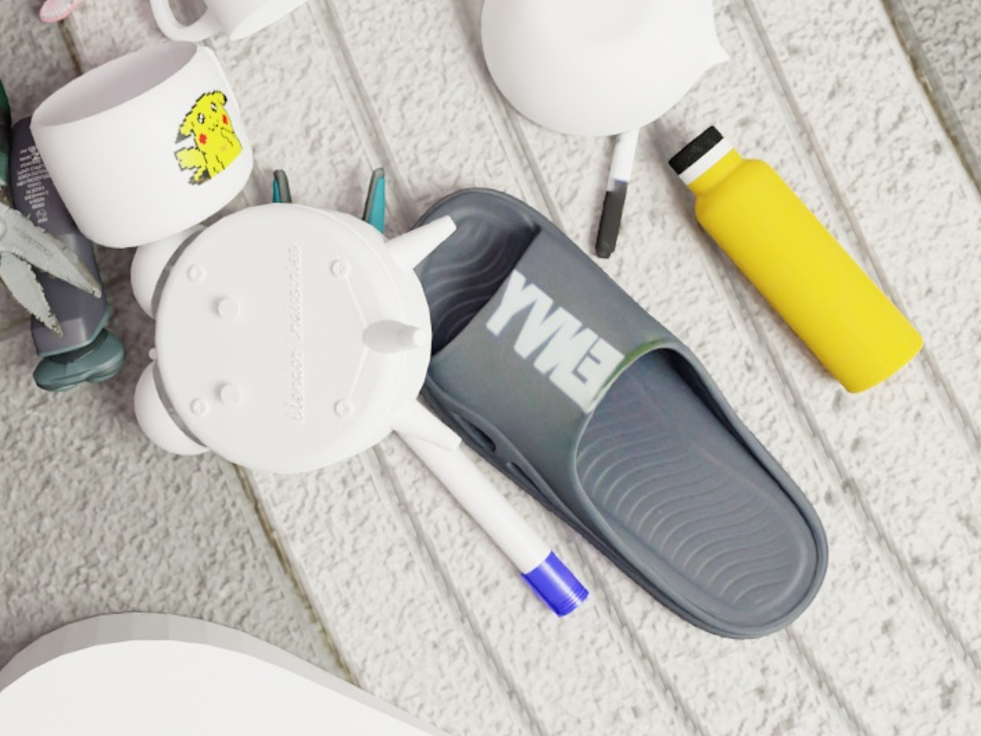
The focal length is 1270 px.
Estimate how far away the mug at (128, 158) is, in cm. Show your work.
Edge pixels: (55, 187), (238, 103)
Actual size ≈ 9.8 cm
Apparent size = √((238 − 55)² + (187 − 103)²) = 201 px
Distance = focal length × actual size ÷ apparent size = 1270 × 9.8 ÷ 201 = 61.9 cm
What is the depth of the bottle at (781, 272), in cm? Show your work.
Edge pixels: (689, 141), (896, 373)
Actual size ≈ 15.2 cm
Apparent size = √((896 − 689)² + (373 − 141)²) = 311 px
Distance = focal length × actual size ÷ apparent size = 1270 × 15.2 ÷ 311 = 62.1 cm
